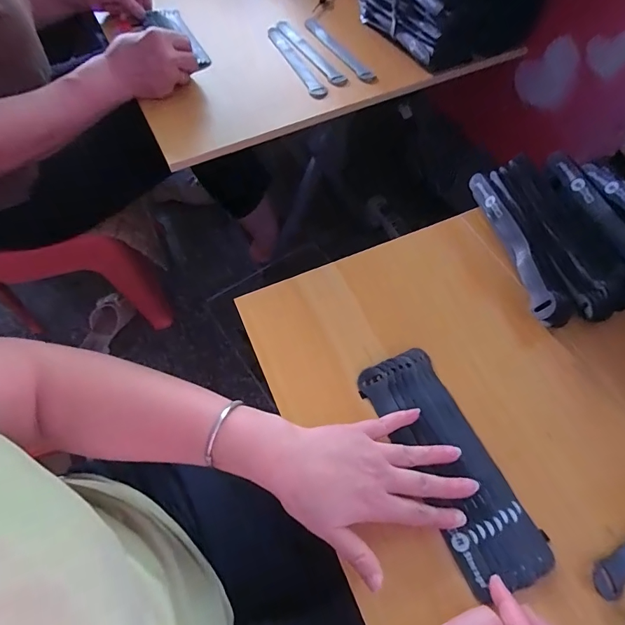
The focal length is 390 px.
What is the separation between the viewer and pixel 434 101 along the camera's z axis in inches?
38.46

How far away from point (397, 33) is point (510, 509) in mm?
724

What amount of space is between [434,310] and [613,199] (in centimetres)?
25.7

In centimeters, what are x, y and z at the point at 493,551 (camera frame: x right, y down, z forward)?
(14.2, 18.7, 30.7)

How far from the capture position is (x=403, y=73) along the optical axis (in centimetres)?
87.0

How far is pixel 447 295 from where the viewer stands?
1.518 feet

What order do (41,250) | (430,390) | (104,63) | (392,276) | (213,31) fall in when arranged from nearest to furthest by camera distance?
(430,390), (392,276), (104,63), (41,250), (213,31)

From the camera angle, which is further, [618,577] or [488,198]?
[488,198]

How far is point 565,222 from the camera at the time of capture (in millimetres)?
439

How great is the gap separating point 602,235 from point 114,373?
0.497 meters

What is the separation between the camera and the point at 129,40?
1.809 feet

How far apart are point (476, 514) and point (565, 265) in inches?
10.91

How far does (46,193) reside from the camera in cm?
72.0

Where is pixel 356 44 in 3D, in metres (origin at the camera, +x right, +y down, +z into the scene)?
(0.092, -0.554, 0.810)

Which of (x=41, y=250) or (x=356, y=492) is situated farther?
(x=41, y=250)

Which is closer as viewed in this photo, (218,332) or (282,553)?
(282,553)

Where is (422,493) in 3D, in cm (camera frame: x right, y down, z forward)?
(8.8, 14.5, 31.4)

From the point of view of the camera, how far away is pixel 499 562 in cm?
30.4

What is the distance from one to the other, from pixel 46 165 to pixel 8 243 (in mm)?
257

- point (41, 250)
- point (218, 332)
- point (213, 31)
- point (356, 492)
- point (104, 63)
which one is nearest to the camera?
point (356, 492)

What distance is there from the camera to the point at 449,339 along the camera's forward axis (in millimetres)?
463

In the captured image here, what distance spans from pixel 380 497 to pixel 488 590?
103 mm

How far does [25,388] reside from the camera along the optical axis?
0.967 ft
